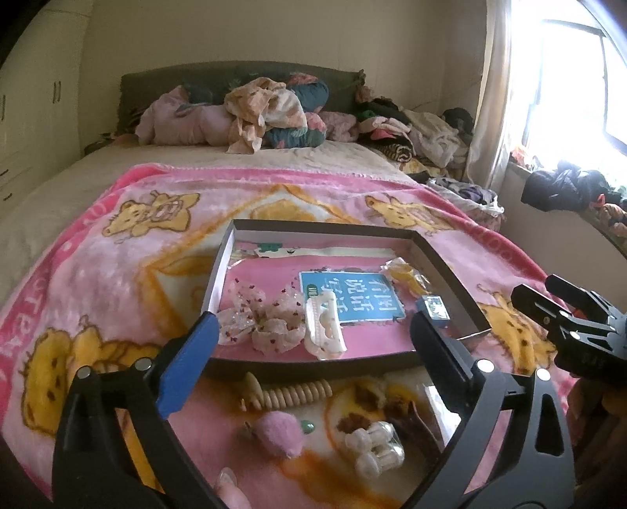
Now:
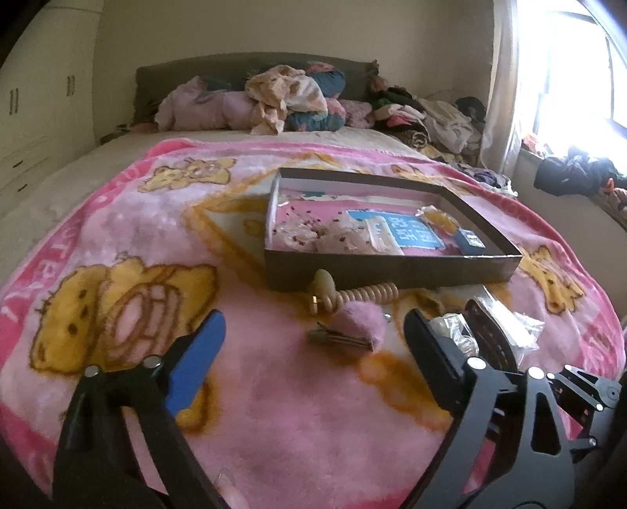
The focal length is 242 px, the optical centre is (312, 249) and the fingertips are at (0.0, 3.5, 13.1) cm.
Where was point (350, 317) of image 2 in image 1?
[266, 434]
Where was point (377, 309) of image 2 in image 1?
[294, 425]
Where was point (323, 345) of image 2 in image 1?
[251, 442]
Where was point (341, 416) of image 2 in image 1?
[265, 506]
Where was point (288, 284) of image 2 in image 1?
[222, 377]
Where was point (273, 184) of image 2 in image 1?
[224, 241]
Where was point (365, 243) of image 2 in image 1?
[299, 341]
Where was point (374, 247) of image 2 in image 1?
[312, 339]
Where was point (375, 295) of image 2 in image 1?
[305, 396]
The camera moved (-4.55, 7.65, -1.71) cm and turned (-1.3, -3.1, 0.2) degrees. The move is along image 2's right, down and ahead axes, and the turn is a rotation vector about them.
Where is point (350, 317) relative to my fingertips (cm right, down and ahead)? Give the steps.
Match in image 1: (266, 434)
Lens distortion: too large to triangulate
Depth by eye ≈ 14.3 cm
Right of the camera ≈ 2.3 cm
Down from the camera ≈ 4.2 cm
Offset = (right, down, depth) − fingertips = (2.3, 4.2, 14.3) − (0.0, 3.5, 13.1) = (2.3, 0.7, 1.2) cm
Would the fingertips close on that exact spot? maybe
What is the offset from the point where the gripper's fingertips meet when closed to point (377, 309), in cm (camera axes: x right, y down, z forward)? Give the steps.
Match in image 1: (294, 425)
Lens distortion: too large to triangulate
Depth by eye ≈ 14.9 cm
Right of the camera ≈ 4.2 cm
Down from the camera ≈ 3.9 cm
Offset = (right, down, depth) − fingertips = (4.2, 3.9, 14.9) − (0.0, 3.5, 13.1) = (4.2, 0.4, 1.8) cm
Would the fingertips close on that exact spot? no
